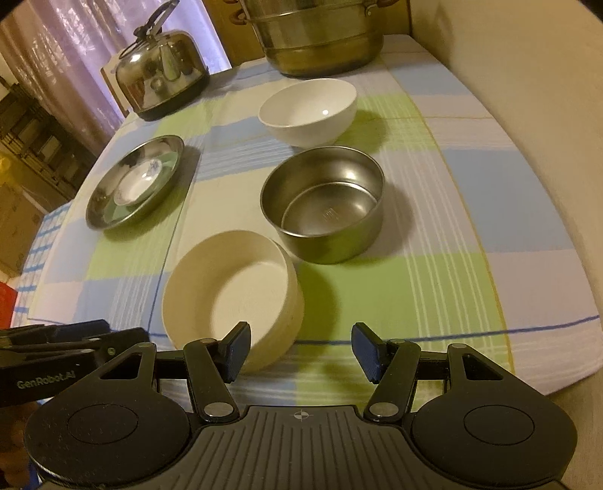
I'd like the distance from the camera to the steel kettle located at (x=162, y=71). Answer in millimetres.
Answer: 472
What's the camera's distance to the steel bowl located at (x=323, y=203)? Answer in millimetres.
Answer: 293
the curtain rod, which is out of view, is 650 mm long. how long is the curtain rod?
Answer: 650 mm
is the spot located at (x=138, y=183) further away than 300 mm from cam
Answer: Yes.
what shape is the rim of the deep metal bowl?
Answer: its rim is round.
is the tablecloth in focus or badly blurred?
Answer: in focus
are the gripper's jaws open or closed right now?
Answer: open
